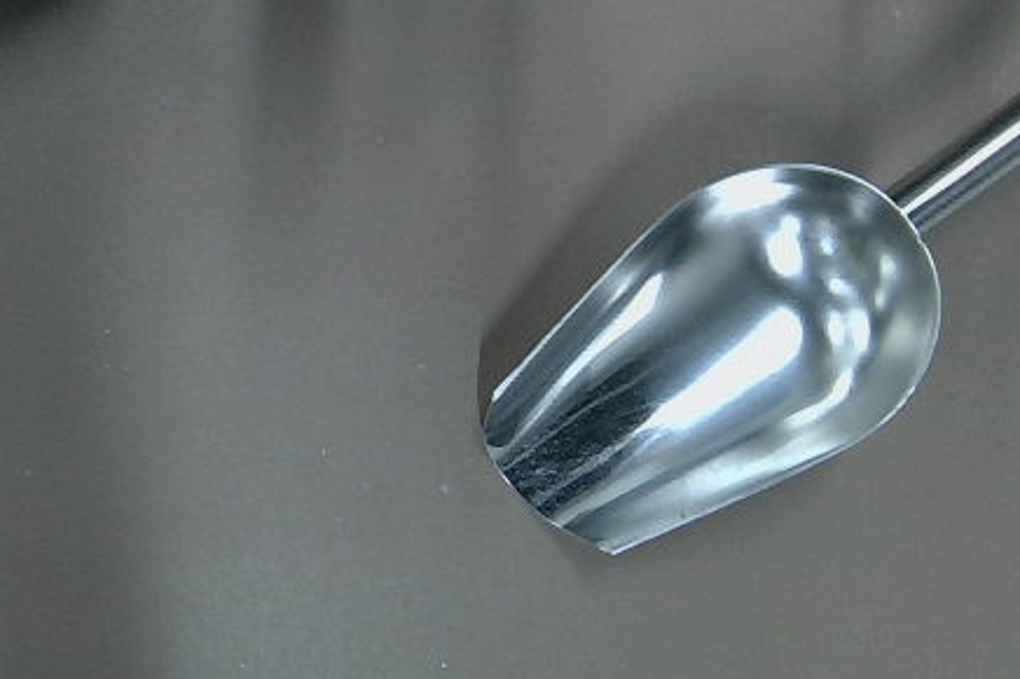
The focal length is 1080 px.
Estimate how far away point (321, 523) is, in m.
0.374
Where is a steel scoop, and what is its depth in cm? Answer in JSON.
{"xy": [728, 354], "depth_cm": 35.7}
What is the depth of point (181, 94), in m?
0.356
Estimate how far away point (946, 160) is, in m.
0.339
